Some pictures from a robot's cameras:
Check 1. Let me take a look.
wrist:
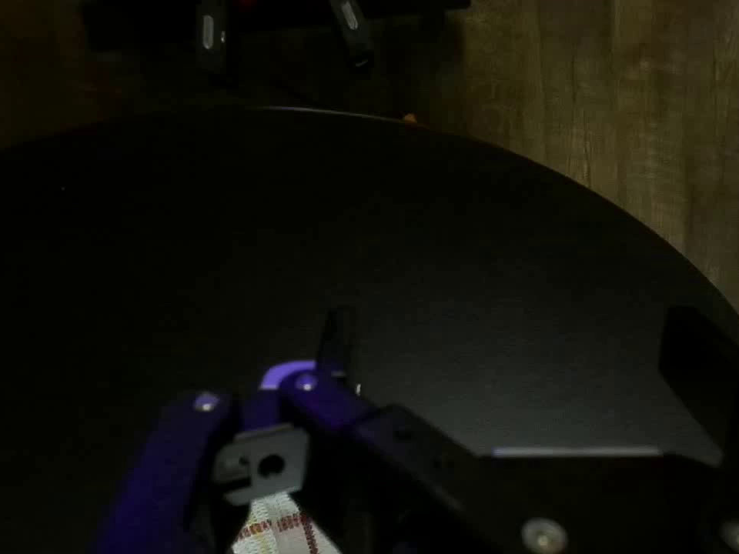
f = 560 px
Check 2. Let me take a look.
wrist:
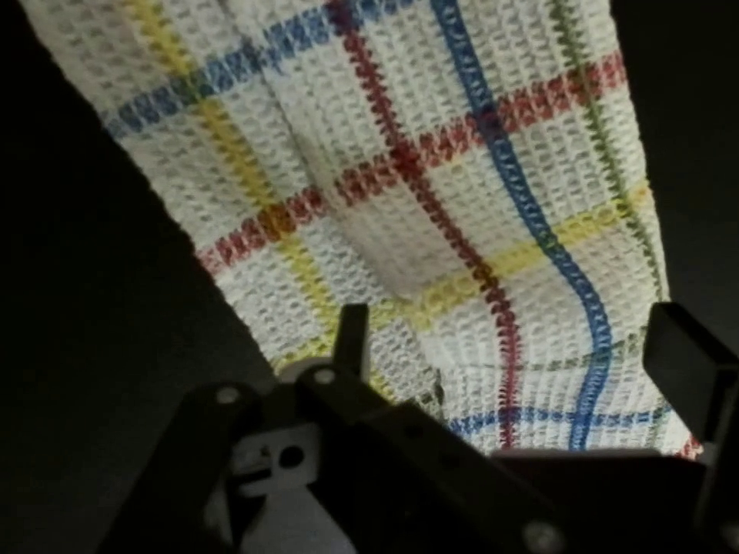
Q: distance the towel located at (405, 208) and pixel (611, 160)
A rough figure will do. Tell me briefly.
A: About 0.07 m, straight-line.
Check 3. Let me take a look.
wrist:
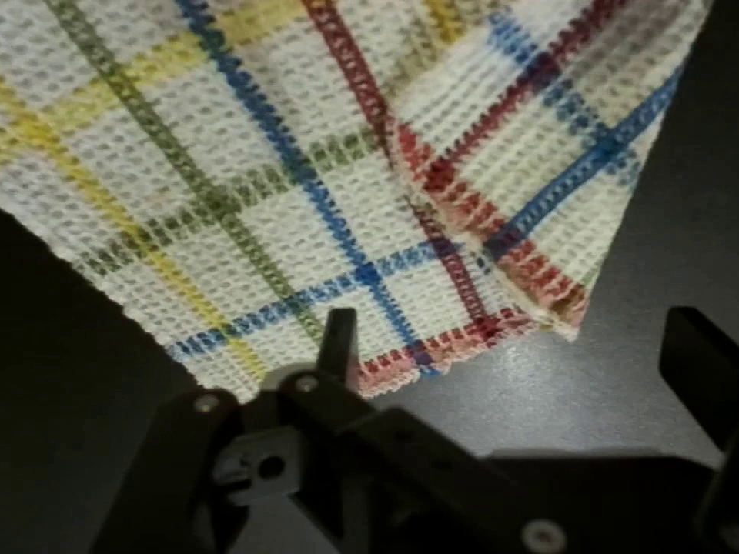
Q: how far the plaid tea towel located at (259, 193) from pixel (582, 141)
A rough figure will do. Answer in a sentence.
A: It's about 0.10 m.
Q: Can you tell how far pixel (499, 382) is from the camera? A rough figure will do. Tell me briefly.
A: 0.23 m from the camera.
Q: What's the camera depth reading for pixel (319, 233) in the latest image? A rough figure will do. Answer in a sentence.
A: The depth is 0.18 m.
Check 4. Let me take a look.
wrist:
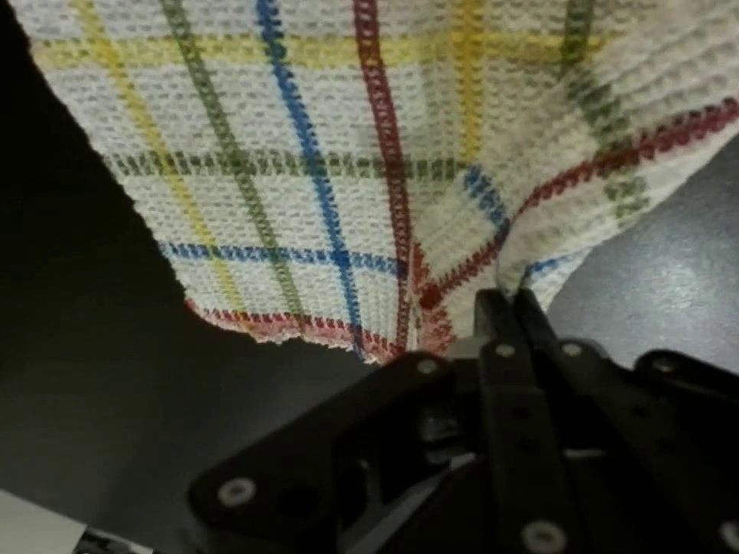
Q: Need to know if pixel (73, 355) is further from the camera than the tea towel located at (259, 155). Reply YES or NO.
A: YES
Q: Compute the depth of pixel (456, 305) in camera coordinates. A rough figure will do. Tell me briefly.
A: Around 0.17 m.
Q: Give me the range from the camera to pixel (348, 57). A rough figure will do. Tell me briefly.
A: 0.15 m from the camera.
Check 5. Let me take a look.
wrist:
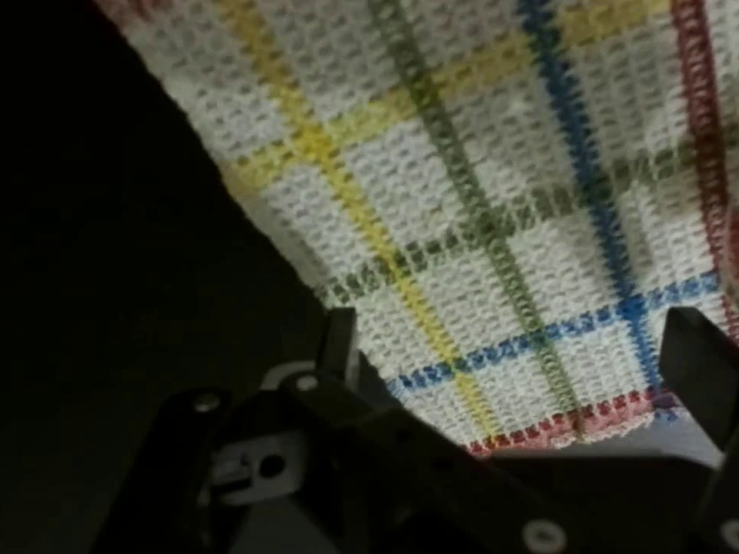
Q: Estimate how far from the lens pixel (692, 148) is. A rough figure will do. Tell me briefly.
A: Approximately 0.14 m.
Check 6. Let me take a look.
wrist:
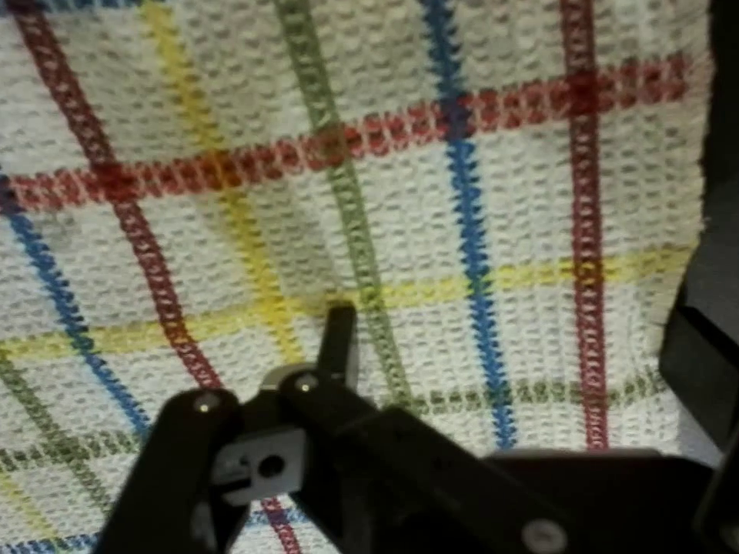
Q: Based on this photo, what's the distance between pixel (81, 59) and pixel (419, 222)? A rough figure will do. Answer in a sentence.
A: I get 0.08 m.
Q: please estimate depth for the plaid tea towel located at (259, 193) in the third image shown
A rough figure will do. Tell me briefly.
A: Close to 0.17 m.
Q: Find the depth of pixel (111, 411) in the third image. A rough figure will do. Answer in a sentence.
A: It's 0.23 m away.
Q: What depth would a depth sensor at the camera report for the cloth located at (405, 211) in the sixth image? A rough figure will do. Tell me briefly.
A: Close to 0.14 m.
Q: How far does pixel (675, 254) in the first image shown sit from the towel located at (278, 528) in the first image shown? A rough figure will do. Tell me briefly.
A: 0.39 m or so.
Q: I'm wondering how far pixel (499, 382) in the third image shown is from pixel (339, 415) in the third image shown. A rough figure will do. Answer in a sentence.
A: It comes to 0.14 m.
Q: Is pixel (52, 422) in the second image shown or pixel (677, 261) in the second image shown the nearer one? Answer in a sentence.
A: Pretty sure it's pixel (52, 422) in the second image shown.
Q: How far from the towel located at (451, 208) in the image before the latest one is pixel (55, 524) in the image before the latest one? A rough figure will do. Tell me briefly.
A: Roughly 0.21 m.
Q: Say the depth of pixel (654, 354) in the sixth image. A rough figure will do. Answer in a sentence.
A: The depth is 0.16 m.
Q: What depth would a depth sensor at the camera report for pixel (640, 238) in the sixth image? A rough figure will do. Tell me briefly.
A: Around 0.14 m.
